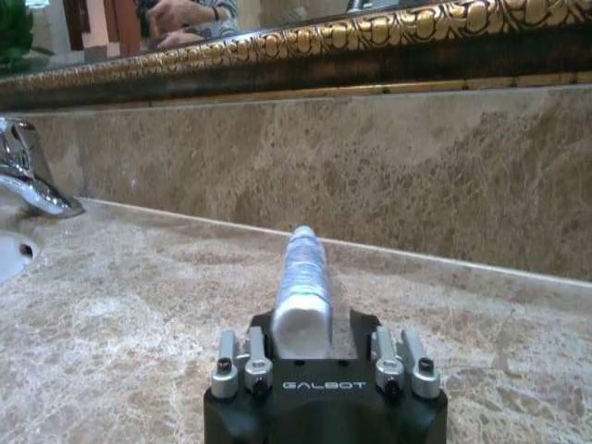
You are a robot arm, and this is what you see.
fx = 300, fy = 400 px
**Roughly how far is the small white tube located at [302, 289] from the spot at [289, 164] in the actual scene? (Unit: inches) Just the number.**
7.0

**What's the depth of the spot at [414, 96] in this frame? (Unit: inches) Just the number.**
10.3

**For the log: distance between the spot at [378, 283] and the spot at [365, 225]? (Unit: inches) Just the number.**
2.6

